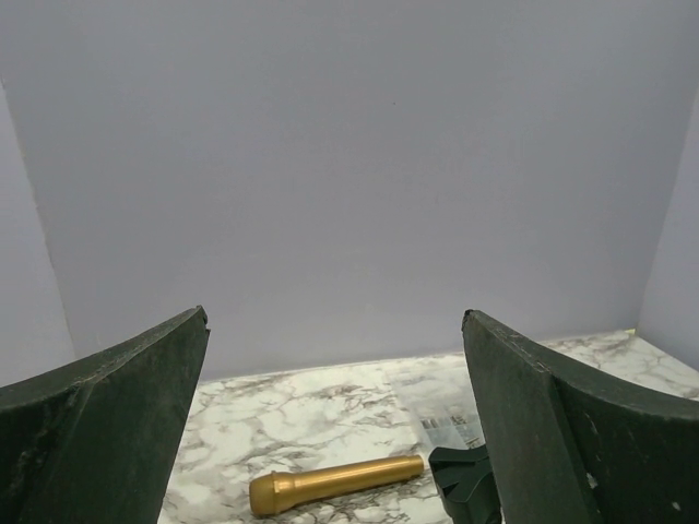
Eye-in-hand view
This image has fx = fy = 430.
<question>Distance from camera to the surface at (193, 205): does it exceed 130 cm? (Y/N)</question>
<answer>N</answer>
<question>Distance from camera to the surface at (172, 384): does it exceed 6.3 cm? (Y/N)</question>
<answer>Y</answer>
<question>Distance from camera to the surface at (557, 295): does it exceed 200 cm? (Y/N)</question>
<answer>N</answer>
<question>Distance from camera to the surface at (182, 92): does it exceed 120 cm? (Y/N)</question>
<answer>N</answer>
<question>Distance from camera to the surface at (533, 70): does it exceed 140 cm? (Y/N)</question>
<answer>N</answer>
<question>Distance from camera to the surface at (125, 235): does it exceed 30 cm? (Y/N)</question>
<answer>Y</answer>
